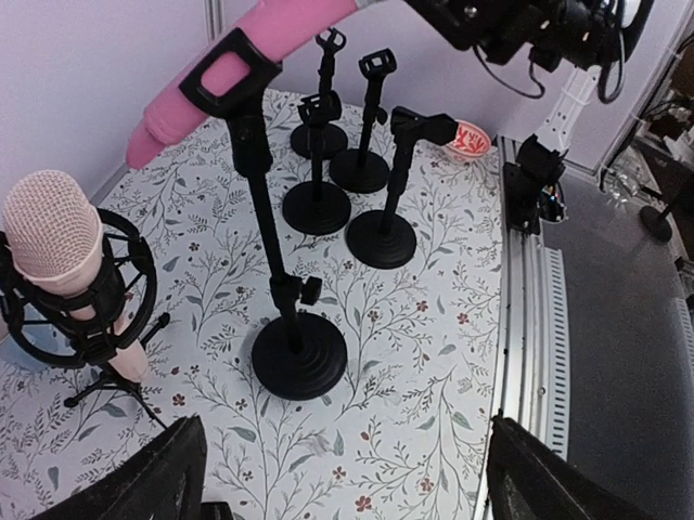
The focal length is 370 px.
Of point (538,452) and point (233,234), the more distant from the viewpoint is point (233,234).
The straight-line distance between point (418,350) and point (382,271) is 13.1 cm.
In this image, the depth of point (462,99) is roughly 77.3 cm.
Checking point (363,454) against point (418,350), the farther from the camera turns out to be point (418,350).
